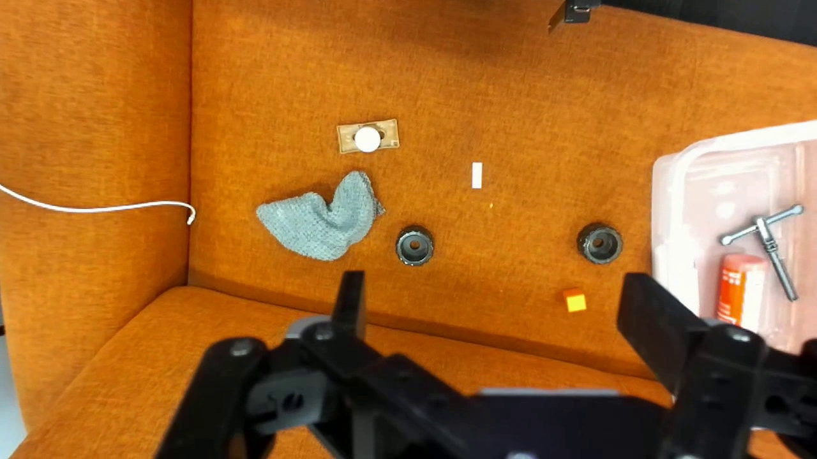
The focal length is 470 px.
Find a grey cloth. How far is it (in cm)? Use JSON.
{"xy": [319, 219], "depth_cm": 68.7}
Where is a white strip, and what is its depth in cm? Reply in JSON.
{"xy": [476, 175], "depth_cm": 71.8}
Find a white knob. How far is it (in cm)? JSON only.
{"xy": [368, 139], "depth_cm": 70.6}
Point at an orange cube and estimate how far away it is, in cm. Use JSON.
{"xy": [574, 301], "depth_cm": 72.4}
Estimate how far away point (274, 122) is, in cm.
72.3
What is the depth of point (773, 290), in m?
0.701
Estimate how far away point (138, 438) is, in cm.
54.7
